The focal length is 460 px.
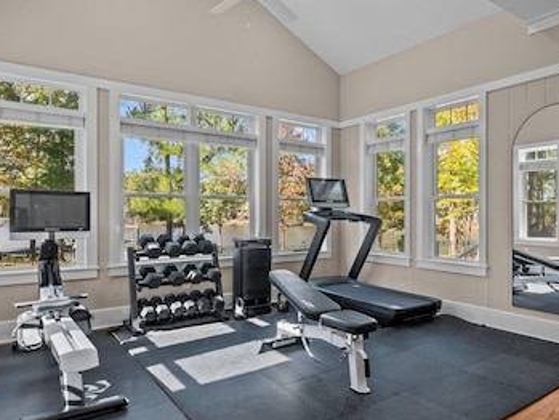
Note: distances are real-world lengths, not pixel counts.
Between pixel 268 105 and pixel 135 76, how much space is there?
5.20ft

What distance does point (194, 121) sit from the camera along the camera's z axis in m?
5.74

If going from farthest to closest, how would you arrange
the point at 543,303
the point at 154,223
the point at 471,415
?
1. the point at 154,223
2. the point at 543,303
3. the point at 471,415

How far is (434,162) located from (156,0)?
11.8ft

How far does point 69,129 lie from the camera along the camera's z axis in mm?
5175

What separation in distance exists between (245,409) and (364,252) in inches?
109

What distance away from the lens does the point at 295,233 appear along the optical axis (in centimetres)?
642

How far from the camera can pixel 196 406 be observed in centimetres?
292

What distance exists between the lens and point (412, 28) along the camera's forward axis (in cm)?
522

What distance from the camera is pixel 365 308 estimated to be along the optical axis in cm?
482

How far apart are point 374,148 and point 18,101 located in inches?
155

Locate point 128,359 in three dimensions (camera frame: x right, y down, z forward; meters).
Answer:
(-1.17, 1.22, 3.96)

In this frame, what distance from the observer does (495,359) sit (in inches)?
134

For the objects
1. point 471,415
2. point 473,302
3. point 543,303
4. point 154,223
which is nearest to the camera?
point 471,415

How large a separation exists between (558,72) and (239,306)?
406cm

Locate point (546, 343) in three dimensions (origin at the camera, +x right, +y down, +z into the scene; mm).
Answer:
(2409, 1209, 3718)

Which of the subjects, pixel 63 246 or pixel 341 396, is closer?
pixel 341 396

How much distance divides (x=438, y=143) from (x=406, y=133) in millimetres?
472

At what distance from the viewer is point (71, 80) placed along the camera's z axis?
5.06 metres

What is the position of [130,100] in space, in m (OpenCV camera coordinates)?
(-1.55, -1.18, 5.43)

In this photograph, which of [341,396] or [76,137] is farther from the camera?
[76,137]

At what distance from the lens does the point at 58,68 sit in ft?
16.4

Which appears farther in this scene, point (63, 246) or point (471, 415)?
point (63, 246)
